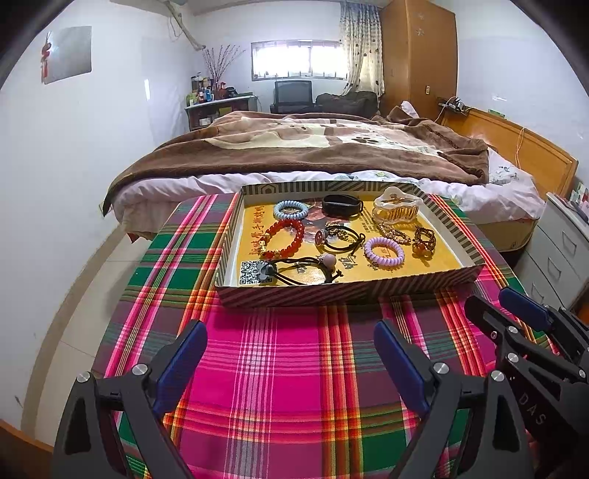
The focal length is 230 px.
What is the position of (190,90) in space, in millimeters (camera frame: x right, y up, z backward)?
(-1151, 1891, -1842)

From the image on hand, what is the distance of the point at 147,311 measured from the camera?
8.49 inches

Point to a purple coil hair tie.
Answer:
(369,251)

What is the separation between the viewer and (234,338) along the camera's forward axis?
19.7cm

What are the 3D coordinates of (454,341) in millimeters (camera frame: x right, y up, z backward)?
(167, -86, -177)

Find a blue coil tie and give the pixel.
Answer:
(279,212)

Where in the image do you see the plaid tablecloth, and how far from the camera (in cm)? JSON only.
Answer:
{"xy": [279, 368], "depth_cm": 17.5}

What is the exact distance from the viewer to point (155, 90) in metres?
1.271

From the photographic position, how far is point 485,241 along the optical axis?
29.7 centimetres

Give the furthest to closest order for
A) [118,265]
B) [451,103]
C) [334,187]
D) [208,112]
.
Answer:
[208,112], [451,103], [118,265], [334,187]

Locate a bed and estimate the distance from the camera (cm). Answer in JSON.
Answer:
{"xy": [313, 147], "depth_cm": 80.2}

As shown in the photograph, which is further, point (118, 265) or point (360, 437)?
point (118, 265)

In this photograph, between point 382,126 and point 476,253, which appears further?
point 382,126

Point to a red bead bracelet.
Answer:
(285, 237)

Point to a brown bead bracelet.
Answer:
(425,237)

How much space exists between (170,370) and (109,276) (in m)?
1.323

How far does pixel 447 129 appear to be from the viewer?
3.655 feet

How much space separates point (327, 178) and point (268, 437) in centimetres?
58.4

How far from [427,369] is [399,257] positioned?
8.25 inches

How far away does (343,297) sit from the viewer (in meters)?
0.218

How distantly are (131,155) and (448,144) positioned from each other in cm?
215.8

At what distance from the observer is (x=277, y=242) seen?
0.295 meters

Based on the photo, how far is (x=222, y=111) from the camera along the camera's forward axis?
2041 mm
